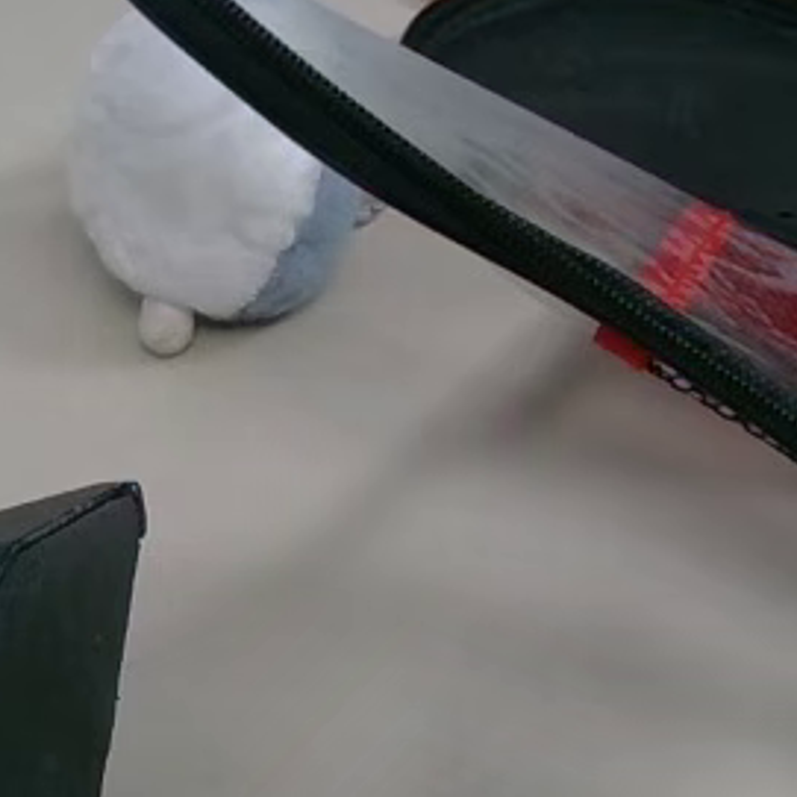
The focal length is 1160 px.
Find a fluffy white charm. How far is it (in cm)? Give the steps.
Position in the image: (207, 213)
Endpoints: (78, 128), (299, 308)
Span in the image = sqrt((299 - 78)**2 + (308 - 128)**2) = 285 px
Physical span ~ 5.4 cm
Distance = focal length * physical span / span in the image = 1160 * 5.4 / 285 = 22.0 cm
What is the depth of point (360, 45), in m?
0.173
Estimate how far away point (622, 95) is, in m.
0.330
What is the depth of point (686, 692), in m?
0.180
